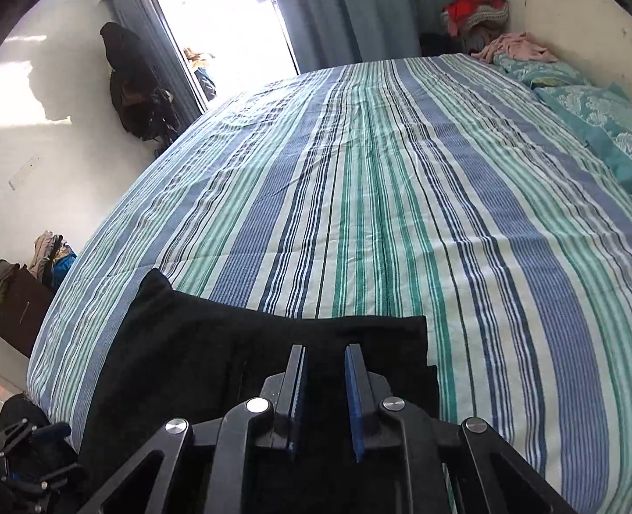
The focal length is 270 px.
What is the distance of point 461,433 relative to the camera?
0.06 metres

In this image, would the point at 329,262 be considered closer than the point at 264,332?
No

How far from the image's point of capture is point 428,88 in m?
0.68

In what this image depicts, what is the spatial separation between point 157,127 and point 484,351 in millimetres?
2715

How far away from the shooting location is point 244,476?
1.71 inches

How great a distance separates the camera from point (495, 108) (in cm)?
49.9

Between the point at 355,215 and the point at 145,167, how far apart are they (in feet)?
8.76

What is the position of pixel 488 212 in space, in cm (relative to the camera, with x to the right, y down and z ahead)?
(20.8, -5.9, 27.6)

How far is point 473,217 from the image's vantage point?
0.901ft

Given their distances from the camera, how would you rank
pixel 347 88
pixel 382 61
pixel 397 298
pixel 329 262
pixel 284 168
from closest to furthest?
1. pixel 397 298
2. pixel 329 262
3. pixel 284 168
4. pixel 347 88
5. pixel 382 61

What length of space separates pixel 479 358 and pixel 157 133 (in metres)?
2.75

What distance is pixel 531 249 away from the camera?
8.58 inches

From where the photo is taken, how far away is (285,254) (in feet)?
1.01

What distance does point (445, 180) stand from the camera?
13.46 inches

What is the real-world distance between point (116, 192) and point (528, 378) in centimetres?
268.1

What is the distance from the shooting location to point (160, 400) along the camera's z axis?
0.15 metres

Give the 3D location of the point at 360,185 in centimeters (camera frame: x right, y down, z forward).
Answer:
(6.2, -10.2, 36.9)

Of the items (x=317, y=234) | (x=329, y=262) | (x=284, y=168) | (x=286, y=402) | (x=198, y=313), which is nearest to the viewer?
(x=286, y=402)

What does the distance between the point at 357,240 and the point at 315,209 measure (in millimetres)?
90

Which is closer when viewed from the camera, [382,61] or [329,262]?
[329,262]

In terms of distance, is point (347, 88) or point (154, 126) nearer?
point (347, 88)

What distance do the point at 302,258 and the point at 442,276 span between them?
0.15 m

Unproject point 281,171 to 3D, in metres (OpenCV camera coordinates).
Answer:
(-0.061, -0.152, 0.462)
